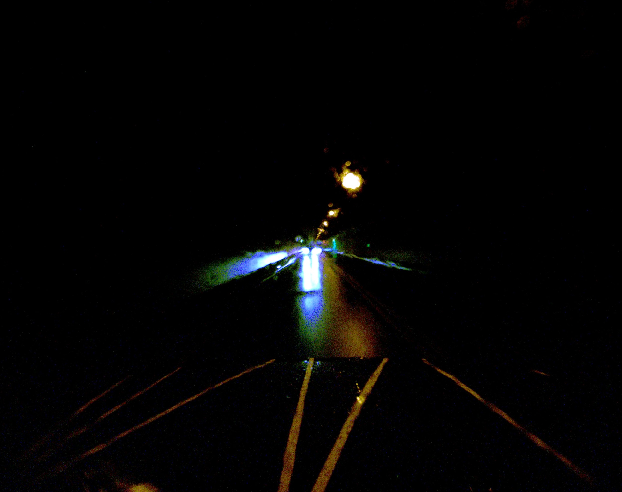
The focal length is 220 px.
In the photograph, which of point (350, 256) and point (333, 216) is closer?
point (333, 216)

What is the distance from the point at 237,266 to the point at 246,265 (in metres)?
1.18

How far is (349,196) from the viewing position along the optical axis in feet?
49.5

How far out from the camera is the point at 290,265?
18354 millimetres

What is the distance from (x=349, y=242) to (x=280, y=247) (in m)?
19.9

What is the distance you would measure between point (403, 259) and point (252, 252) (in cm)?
1087

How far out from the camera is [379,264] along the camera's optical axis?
659 inches

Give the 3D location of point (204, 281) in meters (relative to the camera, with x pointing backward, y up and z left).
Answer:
(-6.99, -1.06, 3.46)

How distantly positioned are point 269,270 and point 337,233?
43.7 metres

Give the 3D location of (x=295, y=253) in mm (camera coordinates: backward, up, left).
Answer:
(-39834, -971, 3127)

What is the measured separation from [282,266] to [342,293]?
31.2ft

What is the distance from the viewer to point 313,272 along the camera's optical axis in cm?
1339

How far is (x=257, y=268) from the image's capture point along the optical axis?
13.3m

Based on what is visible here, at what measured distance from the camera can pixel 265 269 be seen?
14.3m

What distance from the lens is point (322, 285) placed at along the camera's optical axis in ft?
30.0

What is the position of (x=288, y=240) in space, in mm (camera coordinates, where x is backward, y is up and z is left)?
(-31965, 1142, 3527)

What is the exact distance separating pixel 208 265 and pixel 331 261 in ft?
50.9

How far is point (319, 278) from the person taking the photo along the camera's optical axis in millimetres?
11036

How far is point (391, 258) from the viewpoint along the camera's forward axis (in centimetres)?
1864
